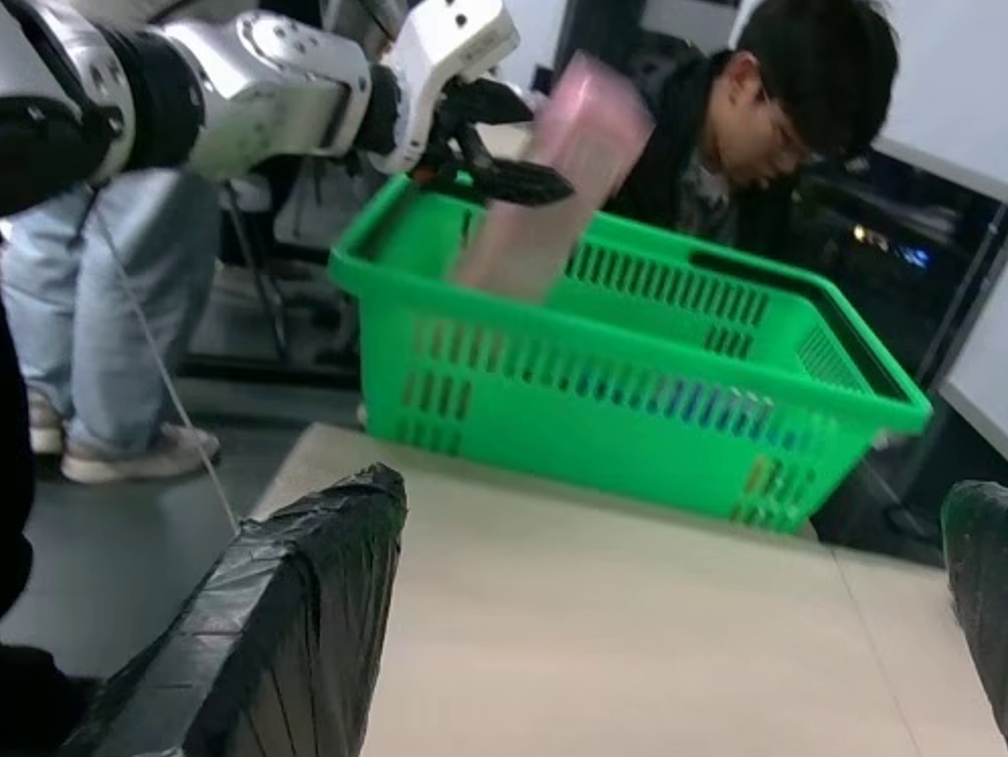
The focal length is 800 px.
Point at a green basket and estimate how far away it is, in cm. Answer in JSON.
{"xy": [618, 367], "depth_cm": 52.3}
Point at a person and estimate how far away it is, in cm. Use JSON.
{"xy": [802, 102], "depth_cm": 96.3}
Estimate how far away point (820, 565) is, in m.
0.561
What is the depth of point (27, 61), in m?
0.272
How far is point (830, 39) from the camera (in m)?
0.935
